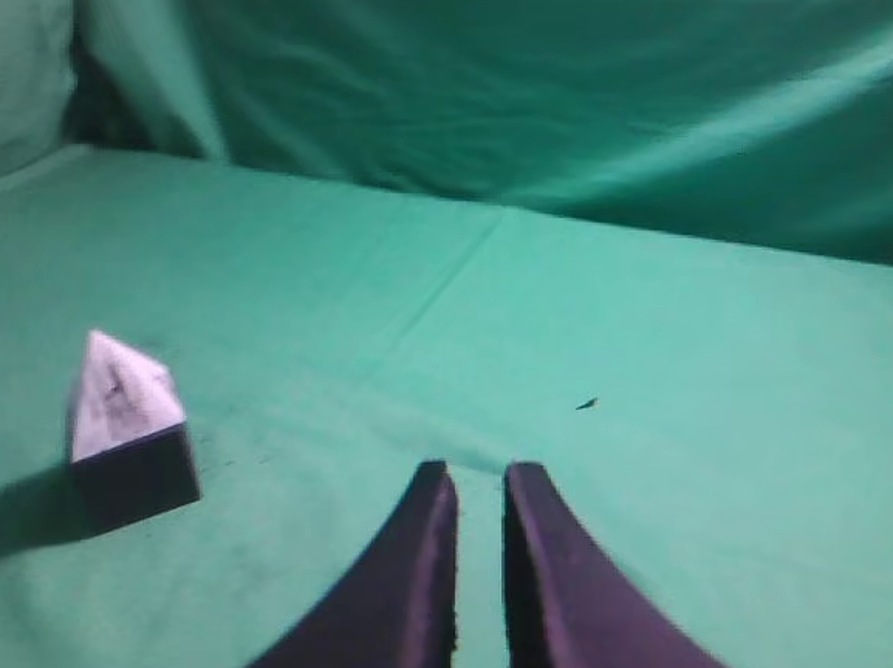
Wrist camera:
From the lens, the cube @ x=133, y=480 is about 43.9 cm away.
The actual length of the cube @ x=133, y=480 is close to 11.3 cm.
